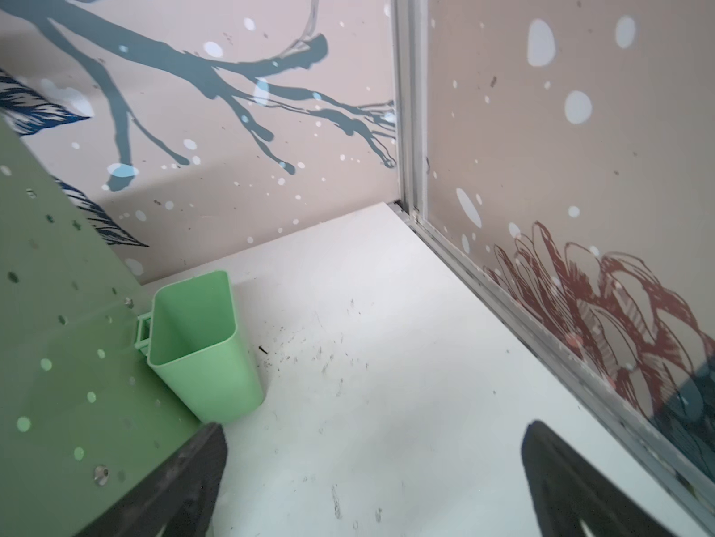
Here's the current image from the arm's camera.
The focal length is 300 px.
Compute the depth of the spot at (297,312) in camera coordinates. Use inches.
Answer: 15.1 in
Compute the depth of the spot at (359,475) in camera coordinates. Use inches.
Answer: 9.6 in
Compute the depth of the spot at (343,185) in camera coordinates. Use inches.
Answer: 20.5 in
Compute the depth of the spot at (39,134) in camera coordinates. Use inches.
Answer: 14.3 in
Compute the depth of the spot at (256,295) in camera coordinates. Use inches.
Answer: 16.4 in
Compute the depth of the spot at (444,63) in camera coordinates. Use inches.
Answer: 14.7 in
